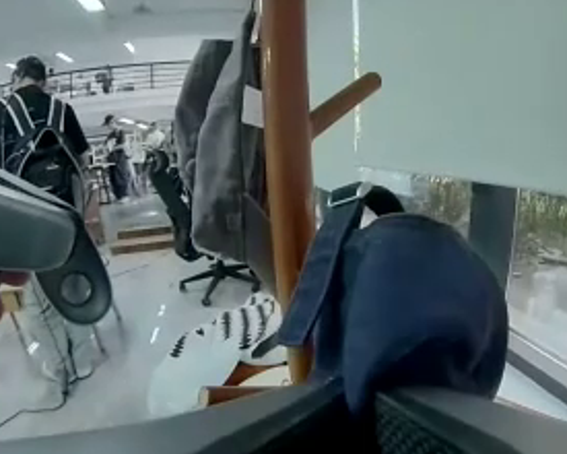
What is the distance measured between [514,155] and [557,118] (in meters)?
0.143

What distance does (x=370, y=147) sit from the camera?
4.548 feet

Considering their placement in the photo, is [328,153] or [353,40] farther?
[328,153]

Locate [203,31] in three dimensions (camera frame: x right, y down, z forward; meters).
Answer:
(-1.057, -2.344, 3.492)

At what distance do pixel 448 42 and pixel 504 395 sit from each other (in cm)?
104.4

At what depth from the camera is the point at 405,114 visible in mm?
1045

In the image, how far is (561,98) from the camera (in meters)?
0.430

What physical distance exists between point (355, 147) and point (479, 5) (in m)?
0.991

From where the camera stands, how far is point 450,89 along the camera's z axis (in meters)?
0.778

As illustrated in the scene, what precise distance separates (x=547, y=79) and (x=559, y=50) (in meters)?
0.066

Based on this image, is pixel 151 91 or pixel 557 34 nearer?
pixel 557 34

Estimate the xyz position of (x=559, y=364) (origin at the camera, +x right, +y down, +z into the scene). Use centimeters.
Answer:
(75.6, 39.8, 61.0)

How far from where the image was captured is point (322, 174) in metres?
2.275

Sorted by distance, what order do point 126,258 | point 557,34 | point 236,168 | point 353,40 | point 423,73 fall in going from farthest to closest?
point 126,258, point 353,40, point 423,73, point 557,34, point 236,168

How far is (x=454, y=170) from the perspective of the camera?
815 millimetres

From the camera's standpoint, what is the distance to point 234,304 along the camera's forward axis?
222.7cm

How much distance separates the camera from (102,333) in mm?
2009
